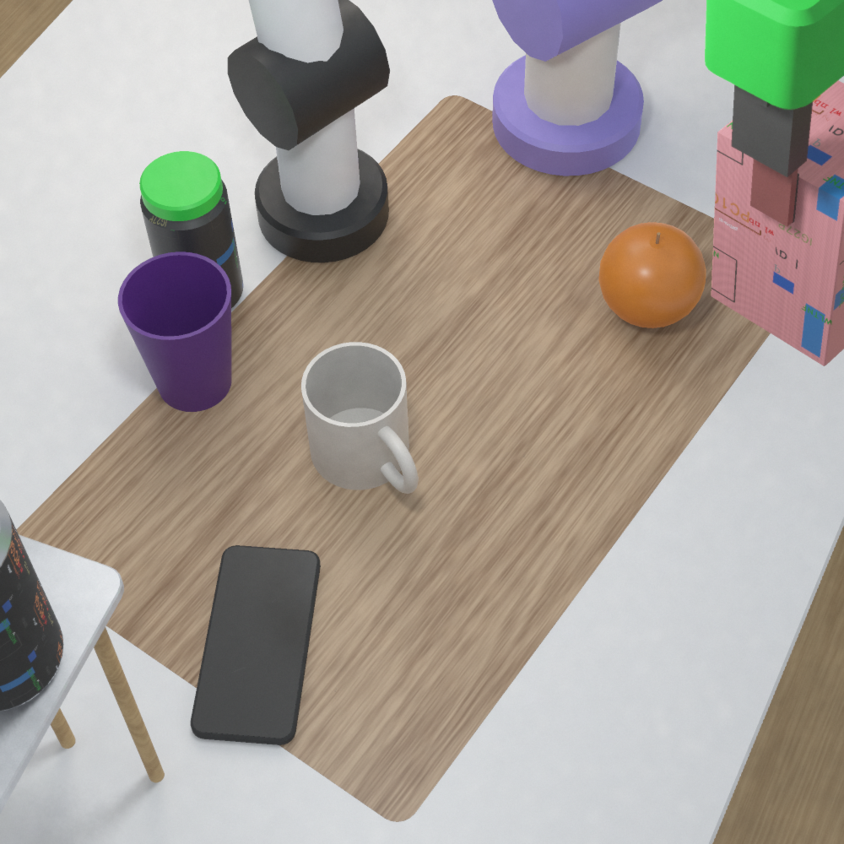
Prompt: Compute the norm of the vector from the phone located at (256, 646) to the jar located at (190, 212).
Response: 31.0 centimeters.

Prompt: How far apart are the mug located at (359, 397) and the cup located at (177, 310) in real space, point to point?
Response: 14.9 centimeters.

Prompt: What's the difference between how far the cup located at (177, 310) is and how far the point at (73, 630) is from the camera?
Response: 33.8 centimeters.

